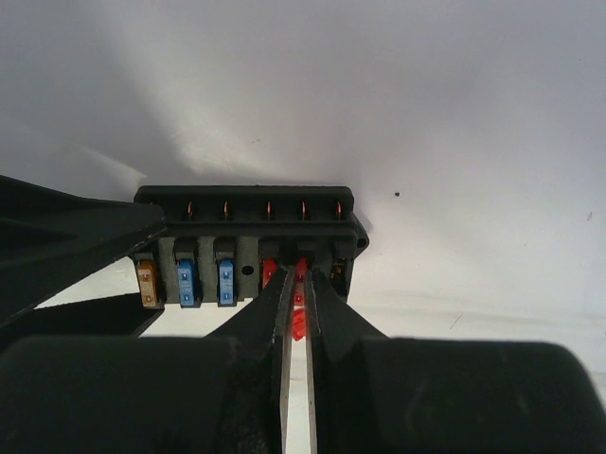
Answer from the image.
[request] Check: the spot at (531, 53) nearer than 6 centimetres to camera? Return a boolean.
[reply] False
[request] Which has the larger distance to the camera, the spot at (199, 261) or the spot at (404, 332)?
[reply] Between the spot at (199, 261) and the spot at (404, 332), the one lying at greater depth is the spot at (404, 332).
[request] Report the depth value at the spot at (490, 51). [centimetres]
[reply] The depth of the spot at (490, 51) is 14.2 centimetres.
[request] Estimate depth: the spot at (219, 103). [centimetres]
[reply] From the viewpoint of this photo, the spot at (219, 103) is 14.3 centimetres away.
[request] I'd like the distance from the camera to the spot at (222, 156). [centimetres]
[reply] Looking through the camera, the spot at (222, 156) is about 15.5 centimetres away.
[request] what depth is the spot at (449, 22) at
[centimetres]
[reply] The estimated depth of the spot at (449, 22) from the camera is 13.5 centimetres.
